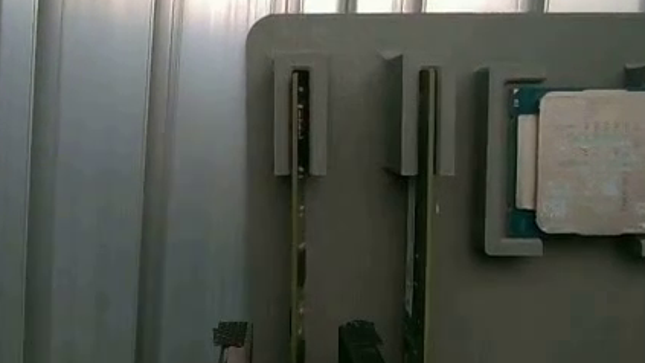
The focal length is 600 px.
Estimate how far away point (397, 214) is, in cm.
19.4
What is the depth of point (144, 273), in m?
0.207
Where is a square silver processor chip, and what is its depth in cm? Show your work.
Pixel: (604, 138)
Edges: (603, 234), (606, 91)
Size in pixels = √((606 − 603)² + (234 − 91)²) = 143 px
Real size ≈ 4.3 cm
Distance from the camera = focal length × real size ÷ size in pixels = 600 × 4.3 ÷ 143 = 18.0 cm
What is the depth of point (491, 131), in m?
0.182
